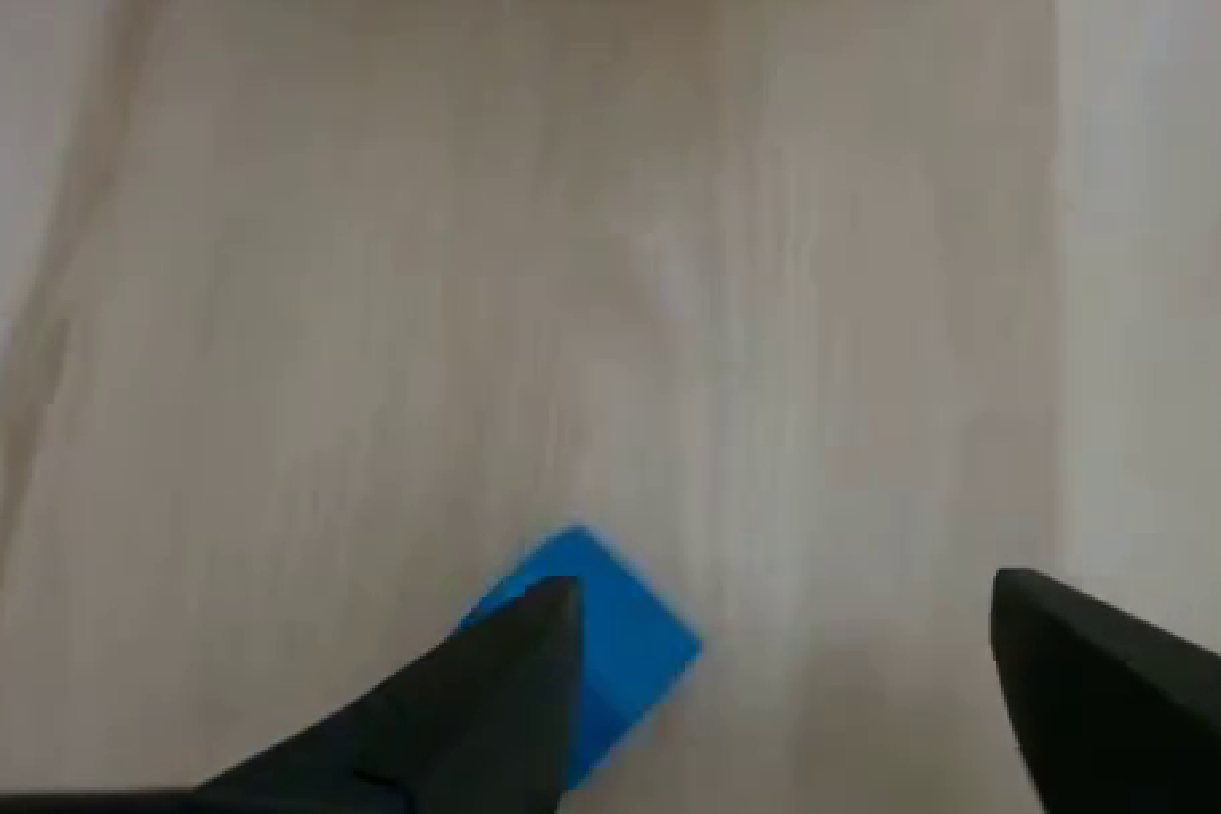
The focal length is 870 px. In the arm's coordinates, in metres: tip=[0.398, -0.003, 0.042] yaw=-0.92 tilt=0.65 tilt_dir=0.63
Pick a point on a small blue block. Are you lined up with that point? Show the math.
Small blue block: pixel (638, 643)
Spot straight below the gripper: (758, 646)
Error right in the image ≈ -0.022 m
Error up in the image ≈ -0.001 m
Image right, in the arm's axes = (cos(yaw), sin(yaw)) = (cos(-0.92), sin(-0.92)) = (0.606, -0.796)
Image up, in the arm's axes = (-sin(yaw), cos(yaw)) = (0.796, 0.606)
Move = error right · image right + error up · image up = -0.022 · (0.606, -0.796) + (-0.001) · (0.796, 0.606) = (-0.014, 0.017) m
New position = tip + move = (0.398, -0.003) + (-0.014, 0.017) = (0.384, 0.014) m
Length of the move = √((-0.014)² + 0.017²) = 0.022 m
Lined up (within 0.02 m)? 0.022 ≥ 0.02, so no
